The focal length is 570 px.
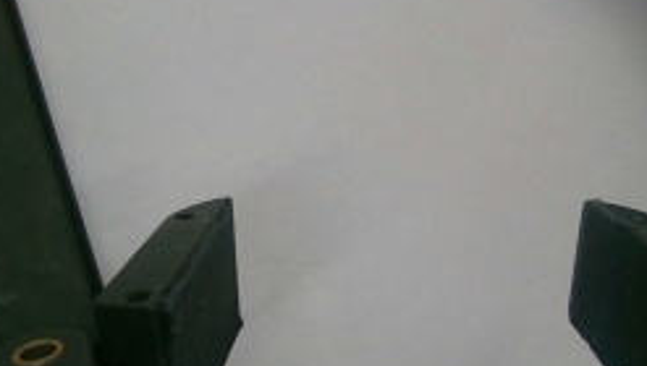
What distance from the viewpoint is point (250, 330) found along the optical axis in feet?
0.484

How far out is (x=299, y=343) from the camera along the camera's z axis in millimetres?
151

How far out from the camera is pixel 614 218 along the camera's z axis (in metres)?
0.092

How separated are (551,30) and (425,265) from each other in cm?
15.8

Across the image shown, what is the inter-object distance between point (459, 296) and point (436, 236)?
21 millimetres

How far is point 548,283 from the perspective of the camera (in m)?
0.199

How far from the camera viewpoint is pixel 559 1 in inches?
11.39

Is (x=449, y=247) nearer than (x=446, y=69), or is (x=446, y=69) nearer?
(x=449, y=247)

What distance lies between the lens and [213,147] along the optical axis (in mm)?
169

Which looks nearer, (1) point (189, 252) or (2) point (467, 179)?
(1) point (189, 252)

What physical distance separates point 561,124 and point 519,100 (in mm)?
23

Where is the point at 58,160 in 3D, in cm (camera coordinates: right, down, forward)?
(-6.3, -0.5, 13.9)

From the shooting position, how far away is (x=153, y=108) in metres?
0.166

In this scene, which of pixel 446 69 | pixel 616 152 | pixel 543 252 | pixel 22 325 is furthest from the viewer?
pixel 616 152

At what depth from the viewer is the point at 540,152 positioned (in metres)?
0.230

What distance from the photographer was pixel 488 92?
0.764 feet

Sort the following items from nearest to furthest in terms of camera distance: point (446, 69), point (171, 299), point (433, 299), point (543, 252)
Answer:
point (171, 299), point (433, 299), point (543, 252), point (446, 69)

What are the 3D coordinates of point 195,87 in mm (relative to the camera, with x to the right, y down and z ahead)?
(-38, -29, 176)

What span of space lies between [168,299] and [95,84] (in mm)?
109

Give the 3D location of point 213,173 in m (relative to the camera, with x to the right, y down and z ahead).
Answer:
(-0.031, -0.002, 0.164)

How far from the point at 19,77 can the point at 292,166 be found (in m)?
0.076

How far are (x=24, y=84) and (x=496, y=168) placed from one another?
0.515 ft
